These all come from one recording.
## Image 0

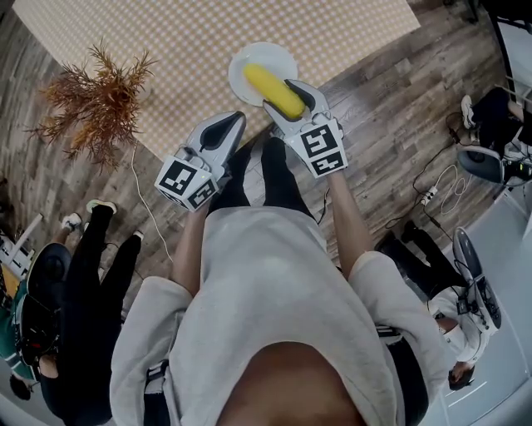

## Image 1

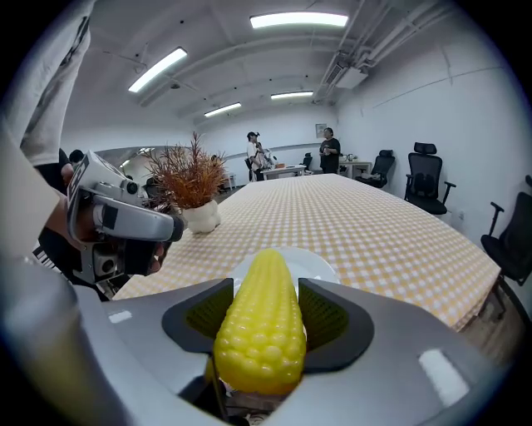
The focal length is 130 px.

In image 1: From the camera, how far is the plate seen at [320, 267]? 0.17 metres
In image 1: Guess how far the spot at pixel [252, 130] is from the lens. 4.19 metres
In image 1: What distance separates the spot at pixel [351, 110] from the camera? 2.67 metres
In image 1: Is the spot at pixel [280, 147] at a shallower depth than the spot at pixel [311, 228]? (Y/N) N
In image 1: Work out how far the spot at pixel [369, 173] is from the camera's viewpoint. 2.60 metres
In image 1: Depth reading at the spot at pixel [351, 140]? 3.11 metres
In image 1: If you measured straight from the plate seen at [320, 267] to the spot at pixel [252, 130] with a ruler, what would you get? 5.16 metres
